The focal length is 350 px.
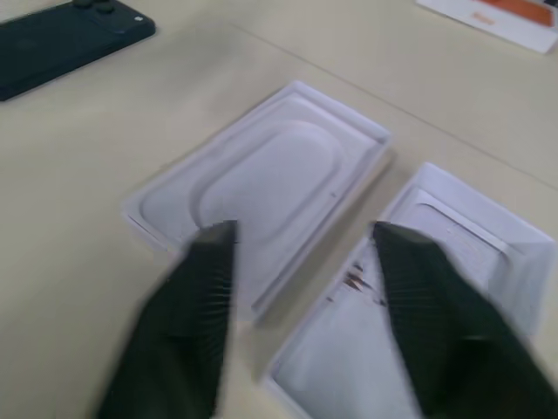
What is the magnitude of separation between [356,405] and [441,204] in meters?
0.135

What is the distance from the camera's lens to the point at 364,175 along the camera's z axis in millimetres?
232

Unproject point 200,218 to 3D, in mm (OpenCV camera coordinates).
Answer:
(-42, 5, 195)

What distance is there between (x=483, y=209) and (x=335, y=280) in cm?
11.4

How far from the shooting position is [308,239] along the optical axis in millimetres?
194

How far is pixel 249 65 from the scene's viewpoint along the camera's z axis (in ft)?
0.959

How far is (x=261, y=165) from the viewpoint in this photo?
0.738ft

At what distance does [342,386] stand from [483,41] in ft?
1.315

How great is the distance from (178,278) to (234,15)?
34.1cm

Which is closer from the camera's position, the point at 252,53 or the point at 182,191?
the point at 182,191

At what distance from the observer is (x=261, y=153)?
232 mm

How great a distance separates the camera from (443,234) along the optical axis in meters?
0.210

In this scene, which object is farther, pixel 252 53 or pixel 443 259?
pixel 252 53

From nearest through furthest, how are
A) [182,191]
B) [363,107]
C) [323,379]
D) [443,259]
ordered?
[443,259] → [323,379] → [182,191] → [363,107]

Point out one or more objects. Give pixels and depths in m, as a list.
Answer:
- white insert [261, 183]: 0.215 m

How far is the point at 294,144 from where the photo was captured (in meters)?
0.241

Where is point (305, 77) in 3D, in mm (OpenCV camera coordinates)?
(26, -111, 291)

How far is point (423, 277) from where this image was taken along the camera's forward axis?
7.1cm
